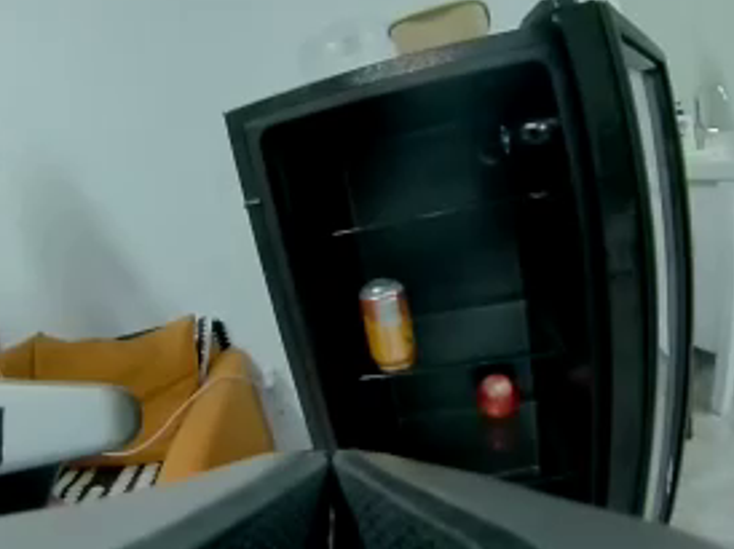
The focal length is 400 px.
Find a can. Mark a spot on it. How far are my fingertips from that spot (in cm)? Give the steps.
Where the fingertips would meet: pixel (303, 442), depth ≈ 10.7 cm
Can: pixel (384, 306), depth ≈ 52.2 cm
Ahead = object depth − fingertip depth = 52.2 − 10.7 = 41.5 cm
Right of the fingertips ≈ 8.1 cm
Down from the fingertips ≈ 1.8 cm
Straight-line distance = √(ahead² + right² + down²) = √(41.5² + 8.1² + 1.8²) = 42.3 cm
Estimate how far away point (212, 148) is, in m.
1.124
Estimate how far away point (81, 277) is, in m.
1.154
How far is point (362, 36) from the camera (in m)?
0.924
